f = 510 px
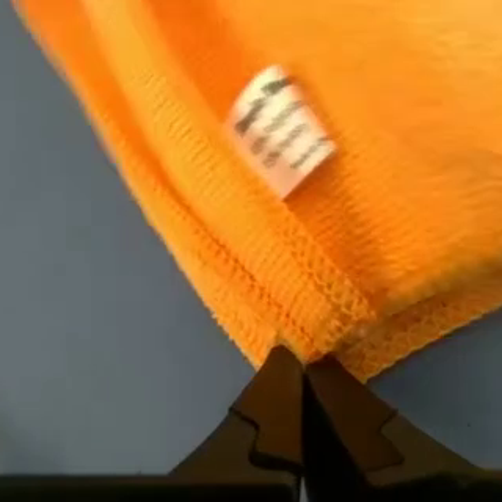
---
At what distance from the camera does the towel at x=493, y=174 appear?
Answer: 92 millimetres
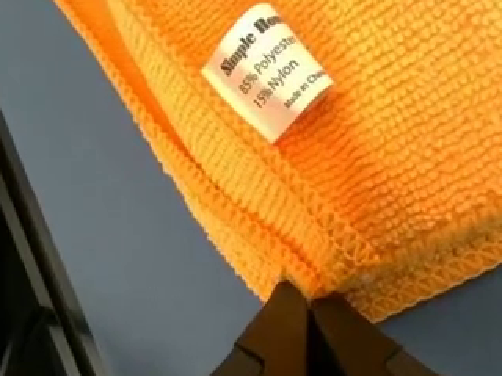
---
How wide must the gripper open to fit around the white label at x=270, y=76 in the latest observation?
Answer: 23 millimetres
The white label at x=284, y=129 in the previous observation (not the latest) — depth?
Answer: 104 millimetres
